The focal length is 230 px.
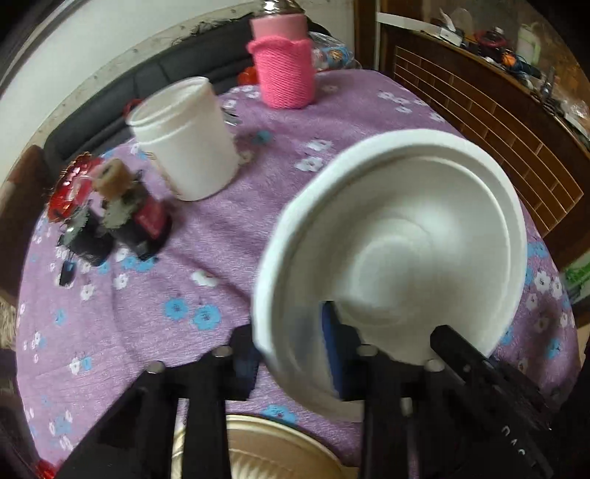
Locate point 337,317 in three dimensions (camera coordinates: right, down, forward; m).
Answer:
(0.020, 0.032, 0.101)

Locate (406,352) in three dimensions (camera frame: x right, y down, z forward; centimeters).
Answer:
(7.0, 6.4, 11.8)

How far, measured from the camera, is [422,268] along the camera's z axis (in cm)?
12.6

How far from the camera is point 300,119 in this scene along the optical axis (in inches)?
10.39

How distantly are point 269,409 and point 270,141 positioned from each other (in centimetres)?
26.6

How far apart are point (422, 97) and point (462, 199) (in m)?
0.995

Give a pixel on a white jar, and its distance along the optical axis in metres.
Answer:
(184,140), 0.155 metres

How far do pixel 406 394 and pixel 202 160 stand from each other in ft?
0.712

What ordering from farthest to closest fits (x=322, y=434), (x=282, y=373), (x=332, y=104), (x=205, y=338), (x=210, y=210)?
1. (x=332, y=104)
2. (x=210, y=210)
3. (x=205, y=338)
4. (x=322, y=434)
5. (x=282, y=373)

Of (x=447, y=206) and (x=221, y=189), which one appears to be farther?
(x=221, y=189)

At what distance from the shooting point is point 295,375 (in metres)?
0.094

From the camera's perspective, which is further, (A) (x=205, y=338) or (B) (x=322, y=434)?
(A) (x=205, y=338)

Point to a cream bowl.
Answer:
[273,453]

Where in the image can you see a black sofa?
[110, 99]

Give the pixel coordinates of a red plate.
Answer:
(70, 188)

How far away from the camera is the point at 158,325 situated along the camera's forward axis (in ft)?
0.516

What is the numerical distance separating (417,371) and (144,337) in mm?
197

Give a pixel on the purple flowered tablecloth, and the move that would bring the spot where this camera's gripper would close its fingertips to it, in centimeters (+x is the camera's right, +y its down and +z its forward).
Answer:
(147, 306), offset (-13.1, 1.6, 3.6)

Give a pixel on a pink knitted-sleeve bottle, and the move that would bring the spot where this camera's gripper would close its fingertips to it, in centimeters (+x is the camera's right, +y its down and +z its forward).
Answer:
(285,70), offset (-1.1, -26.1, 9.2)

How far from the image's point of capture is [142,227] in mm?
168

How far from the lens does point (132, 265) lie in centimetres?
19.0

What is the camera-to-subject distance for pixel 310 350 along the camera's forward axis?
4.18 inches

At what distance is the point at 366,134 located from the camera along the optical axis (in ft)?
0.773
